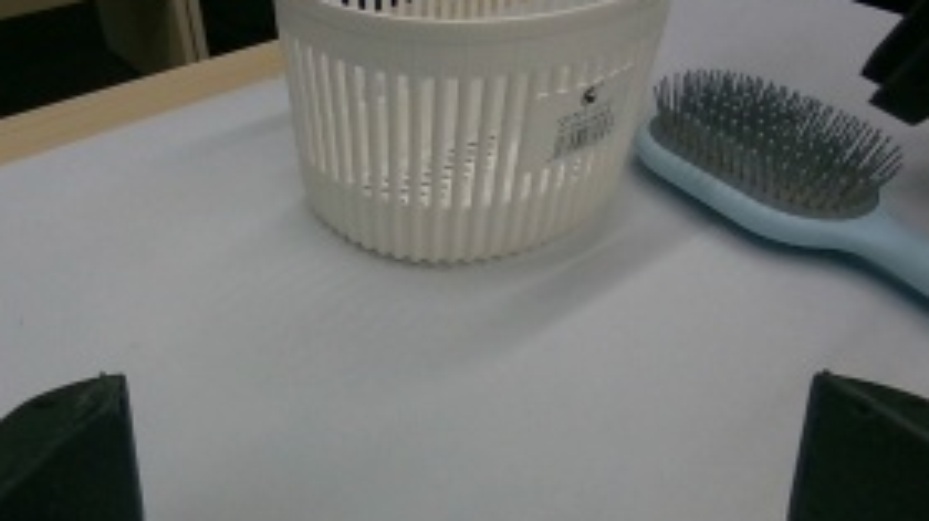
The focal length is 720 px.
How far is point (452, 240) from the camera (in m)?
0.301
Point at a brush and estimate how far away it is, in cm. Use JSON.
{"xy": [751, 144], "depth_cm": 33.4}
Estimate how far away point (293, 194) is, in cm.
34.7
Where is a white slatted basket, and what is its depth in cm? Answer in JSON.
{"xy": [469, 61], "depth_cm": 25.2}
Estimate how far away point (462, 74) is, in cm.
25.5
